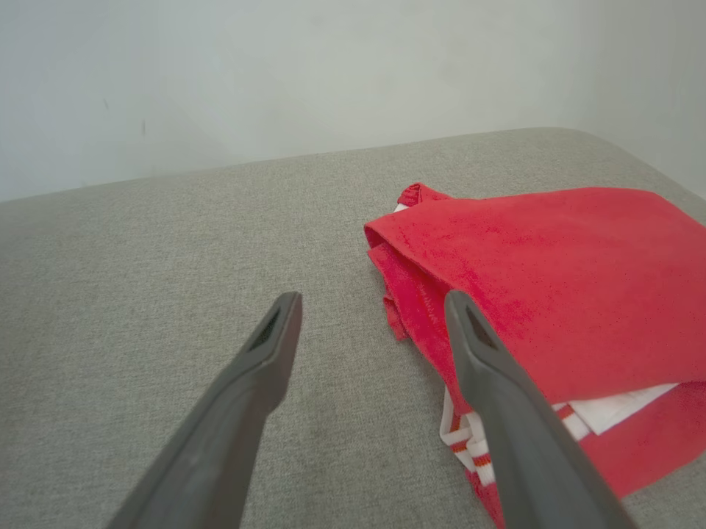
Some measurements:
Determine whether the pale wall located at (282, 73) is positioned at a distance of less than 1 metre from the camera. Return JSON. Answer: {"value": true}
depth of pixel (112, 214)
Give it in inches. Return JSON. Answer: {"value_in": 11.8}
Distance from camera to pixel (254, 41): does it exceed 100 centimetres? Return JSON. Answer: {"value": false}
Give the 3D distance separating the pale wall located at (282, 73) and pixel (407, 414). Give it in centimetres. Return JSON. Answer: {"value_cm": 45.7}
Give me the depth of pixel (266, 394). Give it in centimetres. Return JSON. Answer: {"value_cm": 8.0}
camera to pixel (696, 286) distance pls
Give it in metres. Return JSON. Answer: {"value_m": 0.157}
